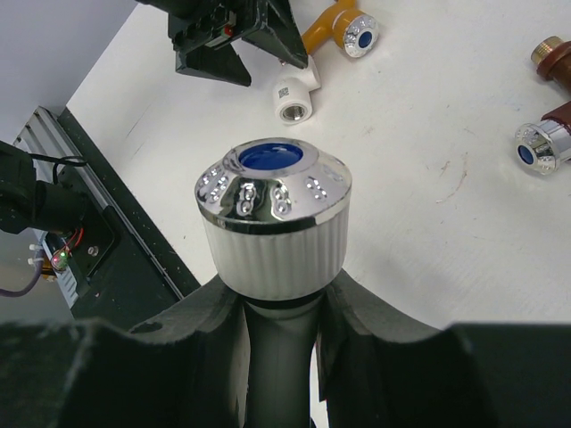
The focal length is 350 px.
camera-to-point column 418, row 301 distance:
0.267 meters.
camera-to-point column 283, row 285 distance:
0.083 meters.
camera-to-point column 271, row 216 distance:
0.073 meters.
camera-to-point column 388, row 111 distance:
0.322 meters.
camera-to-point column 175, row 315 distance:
0.081 meters.
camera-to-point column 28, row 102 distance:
0.639 meters.
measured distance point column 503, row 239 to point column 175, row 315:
0.252 meters.
